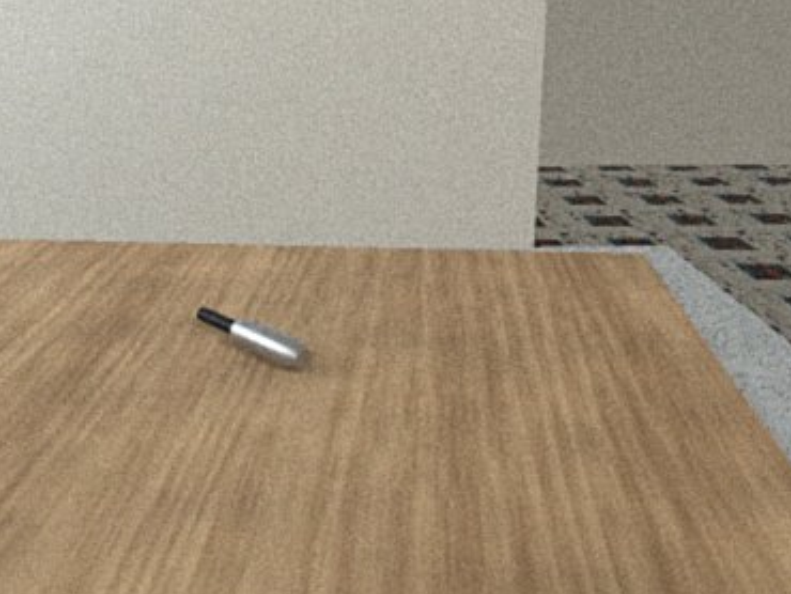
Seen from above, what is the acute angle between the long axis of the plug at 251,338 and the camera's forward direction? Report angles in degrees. 45 deg
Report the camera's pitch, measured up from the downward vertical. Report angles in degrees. 71 deg
